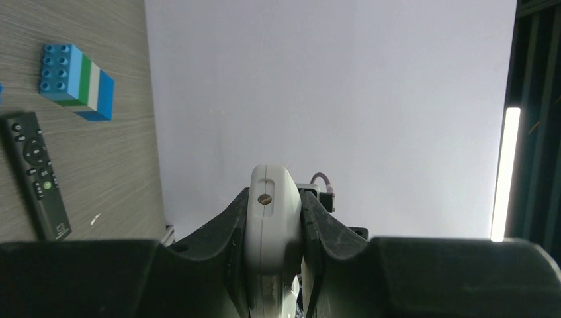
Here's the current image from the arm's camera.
viewer distance to the remote control seen at (38,175): 307mm
camera range to pixel (515,99): 2037mm
nearest to cam (pixel (97,234)|pixel (427,146)): pixel (97,234)
depth difference (pixel (223,44) farther than pixel (131,141)): 137mm
